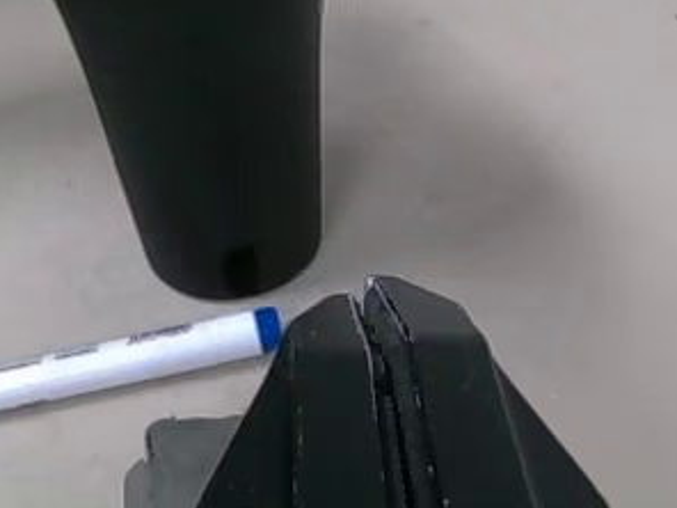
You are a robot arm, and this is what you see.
Would you say pixel (598,255) lies more than 0.2 meters from where the camera is?

Yes

Between pixel (476,397) and pixel (570,342), which is nearer the lens?

Pixel (476,397)

Work out whether pixel (261,419) or pixel (69,351) is the more distant one.

Pixel (69,351)

So how far away from us is pixel (83,346) in this picture?

0.266 meters

Give me the range from the camera to pixel (85,483).

0.240 meters

Estimate, in the real 3D scene, the distance from pixel (598,255) to pixel (83,346).

0.164 meters

Give an estimate of the distance between pixel (476,397) and pixel (85,483).

0.193 meters

